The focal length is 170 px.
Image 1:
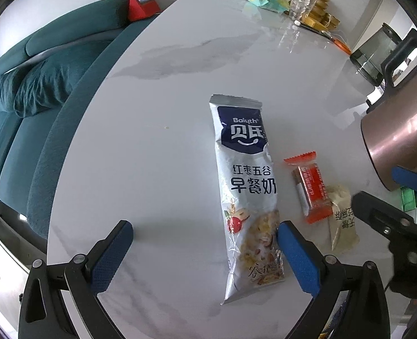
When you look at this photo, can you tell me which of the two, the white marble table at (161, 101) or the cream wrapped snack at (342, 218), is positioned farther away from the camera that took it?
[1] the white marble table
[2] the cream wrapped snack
1

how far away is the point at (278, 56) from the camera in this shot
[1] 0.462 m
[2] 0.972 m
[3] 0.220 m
3

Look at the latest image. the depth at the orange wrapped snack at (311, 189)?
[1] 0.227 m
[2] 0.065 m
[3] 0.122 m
3

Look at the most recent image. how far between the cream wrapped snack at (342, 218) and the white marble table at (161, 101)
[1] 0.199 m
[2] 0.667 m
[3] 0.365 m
1

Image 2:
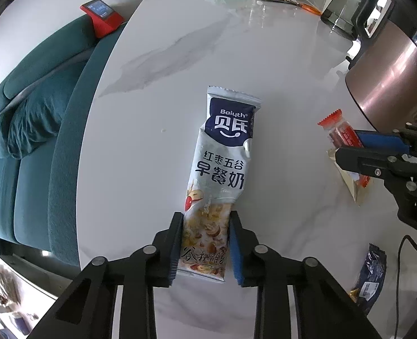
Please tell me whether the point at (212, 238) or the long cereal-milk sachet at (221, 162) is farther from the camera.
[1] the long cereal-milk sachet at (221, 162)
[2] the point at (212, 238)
1

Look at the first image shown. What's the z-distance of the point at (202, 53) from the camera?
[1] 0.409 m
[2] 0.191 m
2

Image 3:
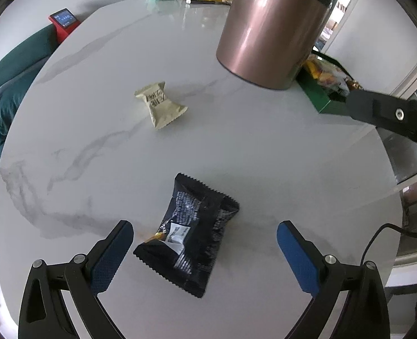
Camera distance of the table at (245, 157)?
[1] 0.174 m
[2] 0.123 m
1

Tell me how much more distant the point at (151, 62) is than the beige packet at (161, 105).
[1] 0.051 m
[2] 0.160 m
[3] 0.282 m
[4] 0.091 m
1

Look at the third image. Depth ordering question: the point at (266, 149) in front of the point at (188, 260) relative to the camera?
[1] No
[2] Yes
1

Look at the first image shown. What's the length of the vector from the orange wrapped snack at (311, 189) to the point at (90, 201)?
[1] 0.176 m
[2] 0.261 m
1

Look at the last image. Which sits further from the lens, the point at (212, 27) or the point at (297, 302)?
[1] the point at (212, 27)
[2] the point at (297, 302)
1

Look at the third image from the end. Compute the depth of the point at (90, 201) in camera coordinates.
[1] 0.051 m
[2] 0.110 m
2

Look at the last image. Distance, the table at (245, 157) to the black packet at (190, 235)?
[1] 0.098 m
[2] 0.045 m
1

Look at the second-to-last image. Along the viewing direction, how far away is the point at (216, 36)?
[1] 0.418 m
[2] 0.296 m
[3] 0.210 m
3

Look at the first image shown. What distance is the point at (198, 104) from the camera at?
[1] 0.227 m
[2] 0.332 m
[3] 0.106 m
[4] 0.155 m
4

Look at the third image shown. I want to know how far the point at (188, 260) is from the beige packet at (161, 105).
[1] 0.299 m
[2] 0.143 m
2

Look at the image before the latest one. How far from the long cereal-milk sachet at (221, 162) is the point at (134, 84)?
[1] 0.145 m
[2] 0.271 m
1

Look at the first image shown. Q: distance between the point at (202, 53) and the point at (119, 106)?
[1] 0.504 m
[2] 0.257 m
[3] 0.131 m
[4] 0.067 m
3

